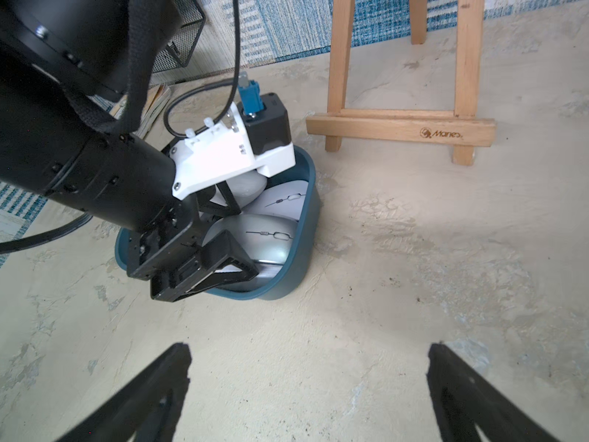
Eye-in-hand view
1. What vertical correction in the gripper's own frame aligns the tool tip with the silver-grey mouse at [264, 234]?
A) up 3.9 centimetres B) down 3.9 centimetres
B
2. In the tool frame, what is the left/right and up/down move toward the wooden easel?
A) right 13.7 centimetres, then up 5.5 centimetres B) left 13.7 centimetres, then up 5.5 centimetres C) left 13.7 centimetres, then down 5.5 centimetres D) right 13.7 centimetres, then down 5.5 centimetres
A
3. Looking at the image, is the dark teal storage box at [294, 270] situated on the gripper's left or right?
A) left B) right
A
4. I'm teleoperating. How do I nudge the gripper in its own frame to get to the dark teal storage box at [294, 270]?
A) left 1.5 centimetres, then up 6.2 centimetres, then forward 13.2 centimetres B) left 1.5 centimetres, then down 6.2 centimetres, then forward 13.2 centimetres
B
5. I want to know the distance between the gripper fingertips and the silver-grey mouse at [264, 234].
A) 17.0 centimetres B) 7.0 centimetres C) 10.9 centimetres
A
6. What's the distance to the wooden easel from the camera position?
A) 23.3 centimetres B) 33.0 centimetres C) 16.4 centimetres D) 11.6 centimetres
A
